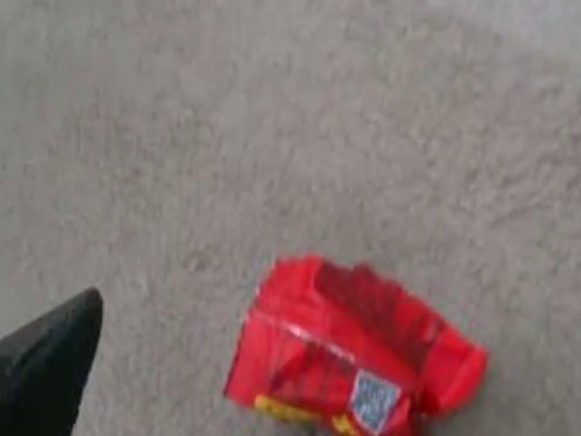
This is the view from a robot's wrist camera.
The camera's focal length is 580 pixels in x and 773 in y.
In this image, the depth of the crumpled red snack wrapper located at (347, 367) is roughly 0.17 m.
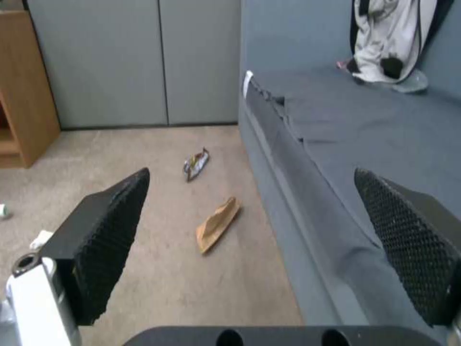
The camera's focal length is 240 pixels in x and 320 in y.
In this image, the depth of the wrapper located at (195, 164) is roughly 1.03 m.
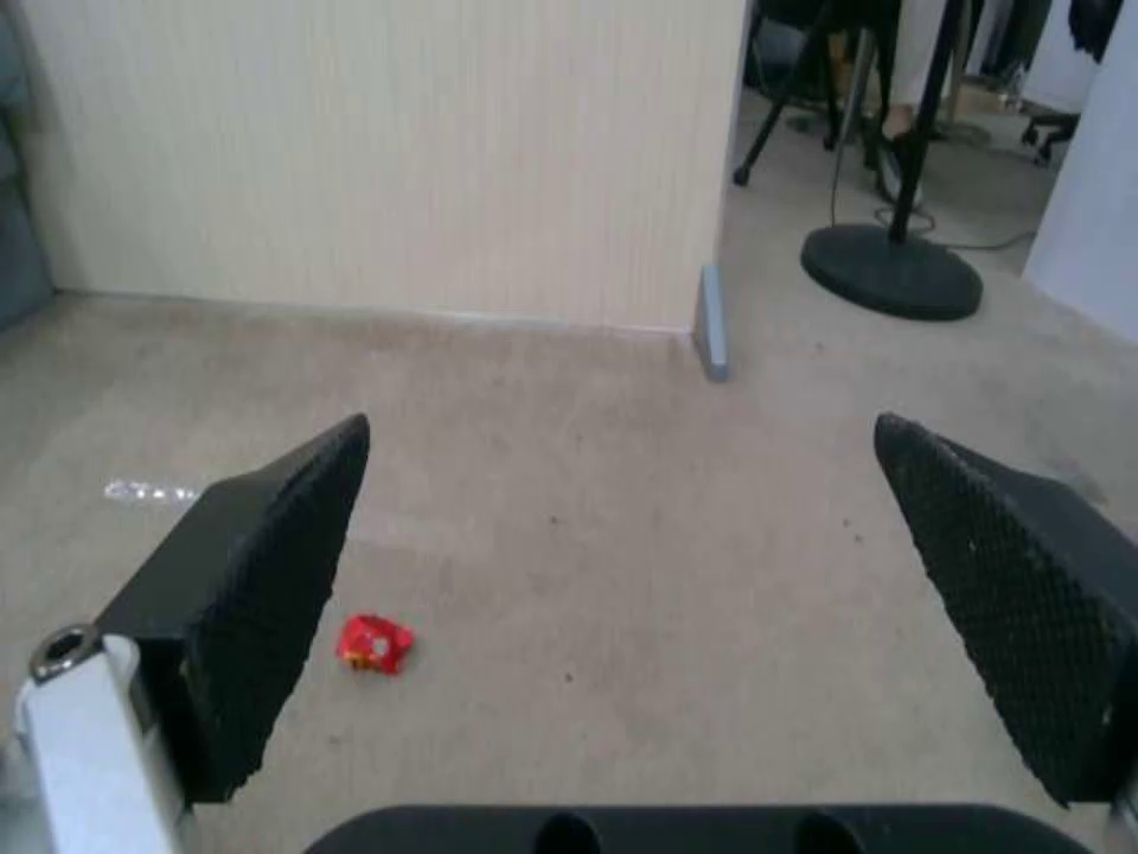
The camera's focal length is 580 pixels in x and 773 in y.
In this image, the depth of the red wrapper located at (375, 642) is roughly 0.56 m.
